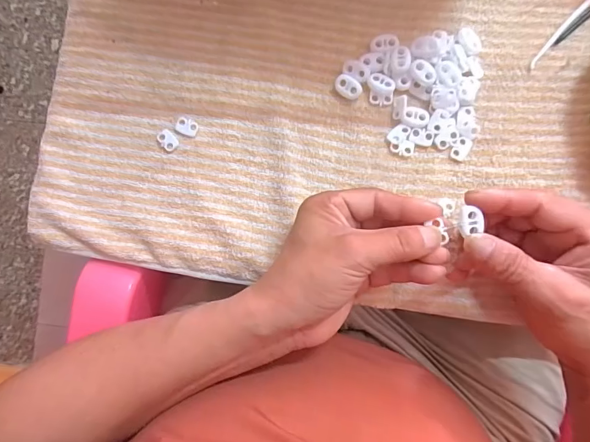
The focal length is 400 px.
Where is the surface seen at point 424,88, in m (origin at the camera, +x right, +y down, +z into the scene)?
(0.102, -0.105, 0.322)

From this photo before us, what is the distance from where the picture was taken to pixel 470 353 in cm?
38.2

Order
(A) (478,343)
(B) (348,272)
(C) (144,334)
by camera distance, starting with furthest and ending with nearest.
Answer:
(A) (478,343), (C) (144,334), (B) (348,272)

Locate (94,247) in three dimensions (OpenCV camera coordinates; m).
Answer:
(-0.164, 0.022, 0.315)

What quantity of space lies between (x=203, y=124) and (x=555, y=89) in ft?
0.914

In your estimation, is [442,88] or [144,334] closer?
[144,334]

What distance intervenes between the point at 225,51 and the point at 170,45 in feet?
0.154

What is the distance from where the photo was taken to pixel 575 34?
330 mm

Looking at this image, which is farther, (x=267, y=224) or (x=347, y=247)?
(x=267, y=224)

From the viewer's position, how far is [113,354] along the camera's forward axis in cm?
26.2

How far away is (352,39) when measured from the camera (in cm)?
32.8

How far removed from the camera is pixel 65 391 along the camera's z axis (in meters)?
0.256

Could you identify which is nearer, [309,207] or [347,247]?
[347,247]

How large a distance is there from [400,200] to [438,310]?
0.105 m

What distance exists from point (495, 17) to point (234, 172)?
24.3cm

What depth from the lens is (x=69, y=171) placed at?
0.320 m

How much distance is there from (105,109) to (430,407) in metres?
0.339

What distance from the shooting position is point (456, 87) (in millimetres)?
317

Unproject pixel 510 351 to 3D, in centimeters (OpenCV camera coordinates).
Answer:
(19.5, 11.9, 37.7)

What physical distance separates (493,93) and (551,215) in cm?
12.3

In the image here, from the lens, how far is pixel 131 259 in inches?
12.52

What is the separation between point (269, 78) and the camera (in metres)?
0.325

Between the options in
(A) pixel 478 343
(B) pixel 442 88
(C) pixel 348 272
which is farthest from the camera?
(A) pixel 478 343
